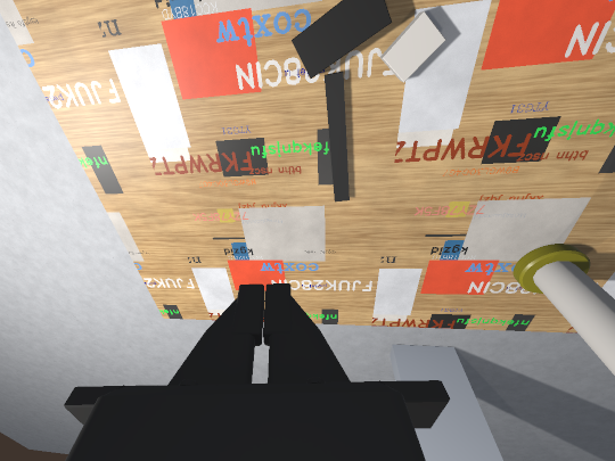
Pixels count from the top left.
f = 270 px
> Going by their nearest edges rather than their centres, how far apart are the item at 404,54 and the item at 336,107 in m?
0.041
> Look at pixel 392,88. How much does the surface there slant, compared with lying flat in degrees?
0
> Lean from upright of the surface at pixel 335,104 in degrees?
90
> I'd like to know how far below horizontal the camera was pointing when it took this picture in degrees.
56
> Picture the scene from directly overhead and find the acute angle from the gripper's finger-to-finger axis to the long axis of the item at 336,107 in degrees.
81
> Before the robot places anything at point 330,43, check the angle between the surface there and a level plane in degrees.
0
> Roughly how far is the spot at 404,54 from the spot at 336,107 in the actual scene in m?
0.085
